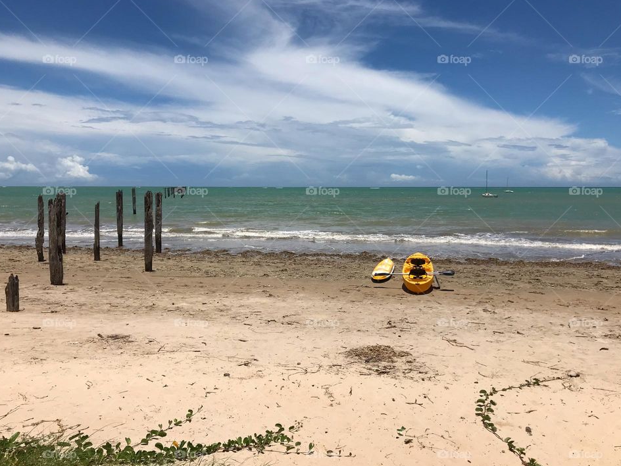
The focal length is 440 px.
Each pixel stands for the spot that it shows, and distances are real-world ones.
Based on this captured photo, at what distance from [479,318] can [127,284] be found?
34.8ft

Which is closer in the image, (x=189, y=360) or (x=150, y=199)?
(x=189, y=360)

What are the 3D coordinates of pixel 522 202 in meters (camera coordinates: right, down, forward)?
(36.02, -5.17, 74.54)

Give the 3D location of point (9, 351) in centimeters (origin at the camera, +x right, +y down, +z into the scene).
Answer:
(-505, 198, 736)

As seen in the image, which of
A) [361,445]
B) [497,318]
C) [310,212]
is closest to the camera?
[361,445]

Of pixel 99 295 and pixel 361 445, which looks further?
pixel 99 295

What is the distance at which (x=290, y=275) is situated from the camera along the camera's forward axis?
16.5 m

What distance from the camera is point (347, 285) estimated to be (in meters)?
14.8

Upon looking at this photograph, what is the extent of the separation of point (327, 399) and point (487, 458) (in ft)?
6.97

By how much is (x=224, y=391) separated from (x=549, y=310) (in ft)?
30.2

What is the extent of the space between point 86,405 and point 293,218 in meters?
35.8

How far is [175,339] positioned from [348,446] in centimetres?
447

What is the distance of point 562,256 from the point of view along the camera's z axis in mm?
21333

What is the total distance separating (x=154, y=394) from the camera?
20.0 feet

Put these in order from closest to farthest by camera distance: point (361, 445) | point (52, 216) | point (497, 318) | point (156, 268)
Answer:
point (361, 445)
point (497, 318)
point (52, 216)
point (156, 268)

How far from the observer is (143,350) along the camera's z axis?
774 centimetres

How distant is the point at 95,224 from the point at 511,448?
19514 millimetres

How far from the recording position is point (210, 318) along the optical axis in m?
10.1

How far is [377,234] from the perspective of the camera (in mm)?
29241

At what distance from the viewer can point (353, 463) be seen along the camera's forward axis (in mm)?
4781

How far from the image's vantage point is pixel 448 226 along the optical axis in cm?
3417

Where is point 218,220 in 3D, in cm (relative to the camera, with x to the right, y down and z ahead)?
(-816, -107, 3905)

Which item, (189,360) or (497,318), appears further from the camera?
(497,318)
